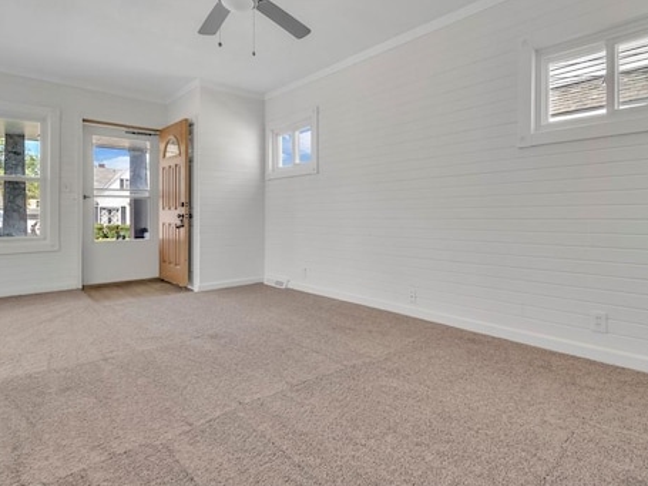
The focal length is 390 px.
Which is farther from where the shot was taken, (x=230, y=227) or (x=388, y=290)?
(x=230, y=227)

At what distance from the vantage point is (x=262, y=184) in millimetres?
5715

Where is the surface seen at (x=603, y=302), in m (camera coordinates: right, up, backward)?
(1.88, -0.40, -2.52)

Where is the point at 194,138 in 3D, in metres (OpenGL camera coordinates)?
(-1.69, 1.38, -5.18)

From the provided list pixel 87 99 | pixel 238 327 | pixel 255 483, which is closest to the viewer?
pixel 255 483

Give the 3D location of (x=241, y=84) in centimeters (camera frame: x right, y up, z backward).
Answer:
(-109, 213, -519)

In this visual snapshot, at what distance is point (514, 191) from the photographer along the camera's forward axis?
9.61ft

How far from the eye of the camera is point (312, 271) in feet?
16.3

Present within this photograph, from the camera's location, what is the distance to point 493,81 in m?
2.99

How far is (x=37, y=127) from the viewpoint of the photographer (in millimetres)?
5077

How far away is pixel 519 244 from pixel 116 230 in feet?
17.6

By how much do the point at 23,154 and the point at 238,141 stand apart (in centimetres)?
258

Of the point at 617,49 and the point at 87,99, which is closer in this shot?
the point at 617,49

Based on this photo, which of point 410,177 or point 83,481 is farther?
point 410,177

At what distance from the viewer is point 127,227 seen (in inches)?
234

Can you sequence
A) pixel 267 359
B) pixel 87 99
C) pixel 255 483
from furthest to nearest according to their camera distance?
pixel 87 99
pixel 267 359
pixel 255 483

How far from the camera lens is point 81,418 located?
6.67 ft

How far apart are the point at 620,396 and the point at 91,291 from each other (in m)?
5.58

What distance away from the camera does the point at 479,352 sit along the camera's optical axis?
278 centimetres

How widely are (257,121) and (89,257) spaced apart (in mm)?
2977

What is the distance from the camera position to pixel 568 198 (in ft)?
8.68

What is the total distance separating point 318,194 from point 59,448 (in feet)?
11.6

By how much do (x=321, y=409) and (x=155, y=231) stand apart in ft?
16.1
